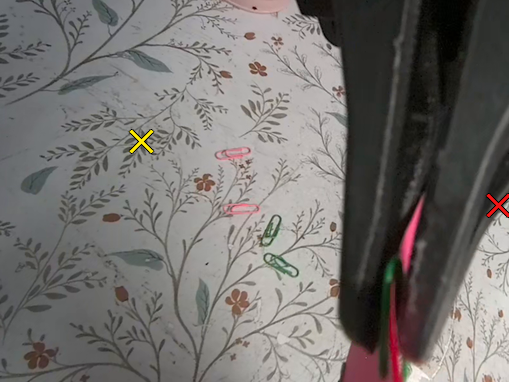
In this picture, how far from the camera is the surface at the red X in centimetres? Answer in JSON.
{"answer_cm": 8.6}
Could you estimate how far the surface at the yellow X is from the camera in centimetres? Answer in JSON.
{"answer_cm": 36.6}
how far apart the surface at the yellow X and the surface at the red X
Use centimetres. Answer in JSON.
{"answer_cm": 31.1}
